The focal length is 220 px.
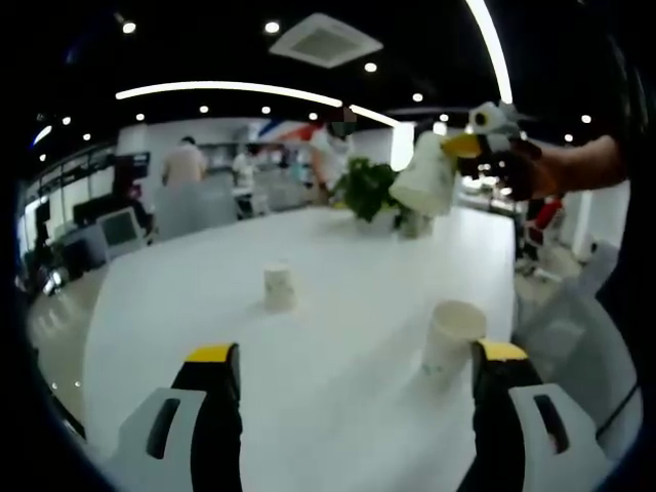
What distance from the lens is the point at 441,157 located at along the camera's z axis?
203 millimetres

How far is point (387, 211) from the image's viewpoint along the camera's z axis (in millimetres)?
848

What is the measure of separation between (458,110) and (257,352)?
16.878 ft

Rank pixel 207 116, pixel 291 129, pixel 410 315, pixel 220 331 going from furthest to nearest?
pixel 291 129 → pixel 207 116 → pixel 410 315 → pixel 220 331

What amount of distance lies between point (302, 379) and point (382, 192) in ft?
2.260

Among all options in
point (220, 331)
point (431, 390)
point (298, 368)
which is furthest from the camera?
point (220, 331)

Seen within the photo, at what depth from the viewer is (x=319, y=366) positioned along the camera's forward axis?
0.277 m

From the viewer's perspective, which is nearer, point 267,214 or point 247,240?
point 247,240

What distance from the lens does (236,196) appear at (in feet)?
8.733

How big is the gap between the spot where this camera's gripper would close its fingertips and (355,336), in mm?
234

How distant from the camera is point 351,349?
0.313 metres

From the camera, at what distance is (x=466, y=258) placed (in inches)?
25.94

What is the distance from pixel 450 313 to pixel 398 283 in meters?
0.283

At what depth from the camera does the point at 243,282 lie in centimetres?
48.4

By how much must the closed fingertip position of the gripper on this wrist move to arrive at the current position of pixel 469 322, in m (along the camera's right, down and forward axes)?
(0.135, 0.028, 0.084)

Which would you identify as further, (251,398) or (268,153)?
(268,153)

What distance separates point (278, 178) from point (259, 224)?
199.3 cm

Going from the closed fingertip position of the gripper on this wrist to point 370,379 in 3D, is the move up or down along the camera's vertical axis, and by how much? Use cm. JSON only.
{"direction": "down", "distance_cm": 12.1}

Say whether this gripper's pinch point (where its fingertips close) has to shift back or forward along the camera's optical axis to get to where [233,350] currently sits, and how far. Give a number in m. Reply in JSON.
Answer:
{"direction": "back", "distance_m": 0.034}

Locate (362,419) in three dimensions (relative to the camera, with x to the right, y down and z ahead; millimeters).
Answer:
(14, 195, 199)

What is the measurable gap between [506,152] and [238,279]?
592 millimetres

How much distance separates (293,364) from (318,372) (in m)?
0.039

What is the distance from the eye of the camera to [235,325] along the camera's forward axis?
1.113ft

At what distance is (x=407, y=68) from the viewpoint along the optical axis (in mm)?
2470

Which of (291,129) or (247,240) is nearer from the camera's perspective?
(247,240)

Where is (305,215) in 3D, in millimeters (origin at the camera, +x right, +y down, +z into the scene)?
(-244, -199, 1173)

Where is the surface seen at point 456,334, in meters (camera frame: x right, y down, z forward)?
(0.108, 0.084, 0.193)
